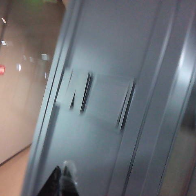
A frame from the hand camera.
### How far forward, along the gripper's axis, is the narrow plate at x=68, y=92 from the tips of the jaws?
Along the tool axis, the narrow plate at x=68, y=92 sits beyond the tool tip by 29.5cm.

